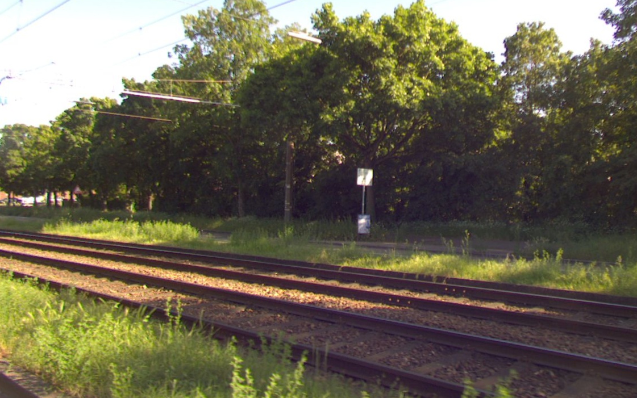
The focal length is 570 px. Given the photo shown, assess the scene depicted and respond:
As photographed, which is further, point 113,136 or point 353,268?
point 113,136

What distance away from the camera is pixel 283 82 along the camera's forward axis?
27.4 metres

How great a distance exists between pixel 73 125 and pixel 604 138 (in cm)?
5253

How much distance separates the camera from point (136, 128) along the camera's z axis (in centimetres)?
4576

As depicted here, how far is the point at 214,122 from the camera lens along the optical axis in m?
39.6

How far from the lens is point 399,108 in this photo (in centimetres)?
2544

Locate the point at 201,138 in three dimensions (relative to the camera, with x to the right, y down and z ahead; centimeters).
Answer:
(-844, -432, 4276)

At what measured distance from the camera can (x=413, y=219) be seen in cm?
3167

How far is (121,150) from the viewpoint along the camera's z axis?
52.4 meters

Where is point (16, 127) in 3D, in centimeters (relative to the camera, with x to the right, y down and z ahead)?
(-4077, -956, 8271)

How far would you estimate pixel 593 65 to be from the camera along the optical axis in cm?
2601

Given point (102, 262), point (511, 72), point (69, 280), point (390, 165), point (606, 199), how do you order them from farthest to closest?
point (390, 165) → point (511, 72) → point (606, 199) → point (102, 262) → point (69, 280)

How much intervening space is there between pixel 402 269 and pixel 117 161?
40.1m

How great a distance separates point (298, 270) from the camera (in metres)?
12.8

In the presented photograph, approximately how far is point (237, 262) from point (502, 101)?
19.8m

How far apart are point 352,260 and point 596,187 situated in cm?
1625

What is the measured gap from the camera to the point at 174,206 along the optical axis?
164ft

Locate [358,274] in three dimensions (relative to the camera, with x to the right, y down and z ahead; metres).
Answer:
(0.91, 1.61, 12.43)

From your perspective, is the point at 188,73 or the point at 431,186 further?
the point at 188,73

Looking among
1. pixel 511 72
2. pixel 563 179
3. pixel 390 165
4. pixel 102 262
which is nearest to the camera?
pixel 102 262

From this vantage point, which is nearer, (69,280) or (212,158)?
(69,280)

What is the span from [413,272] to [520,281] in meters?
2.33

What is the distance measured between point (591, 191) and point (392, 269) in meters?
17.0
